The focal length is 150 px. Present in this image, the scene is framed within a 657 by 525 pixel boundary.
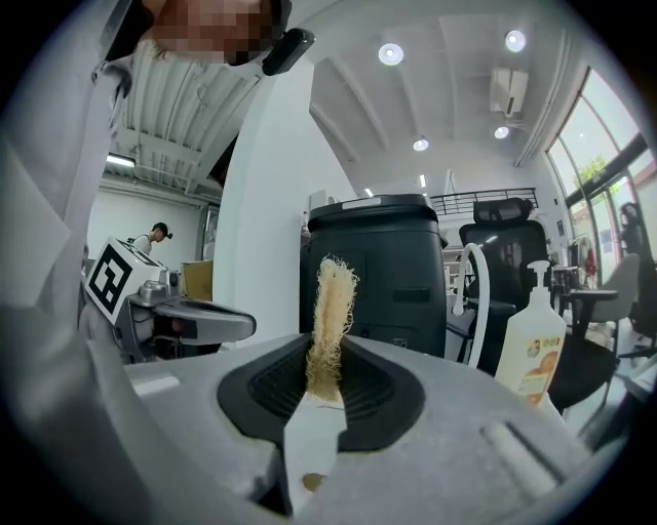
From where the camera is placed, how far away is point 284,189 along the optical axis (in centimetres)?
51.9

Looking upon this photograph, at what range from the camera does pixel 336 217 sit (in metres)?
0.549

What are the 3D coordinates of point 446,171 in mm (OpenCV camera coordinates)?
(4510, -3248, 4544)

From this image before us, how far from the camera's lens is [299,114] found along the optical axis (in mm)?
590

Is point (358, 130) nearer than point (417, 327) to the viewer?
No

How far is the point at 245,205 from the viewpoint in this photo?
15.60 inches

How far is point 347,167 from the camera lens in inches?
232.62

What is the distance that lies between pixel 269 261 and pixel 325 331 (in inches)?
15.88

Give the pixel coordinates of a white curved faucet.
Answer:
[484,291]

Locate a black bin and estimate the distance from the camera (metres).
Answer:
[395,260], 0.483 metres

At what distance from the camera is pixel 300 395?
0.081 m

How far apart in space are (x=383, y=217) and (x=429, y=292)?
0.962ft

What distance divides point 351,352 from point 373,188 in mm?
6976

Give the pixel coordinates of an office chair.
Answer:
(504, 241)

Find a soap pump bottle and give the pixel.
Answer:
[533, 349]

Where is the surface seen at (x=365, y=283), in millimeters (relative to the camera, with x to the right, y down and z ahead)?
(133, 87, 509)

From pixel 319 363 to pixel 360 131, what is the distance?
6.150 m

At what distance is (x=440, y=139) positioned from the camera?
12.527 feet

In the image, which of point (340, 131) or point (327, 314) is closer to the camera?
point (327, 314)

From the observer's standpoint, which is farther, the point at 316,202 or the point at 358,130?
the point at 358,130

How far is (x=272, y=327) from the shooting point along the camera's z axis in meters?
0.451
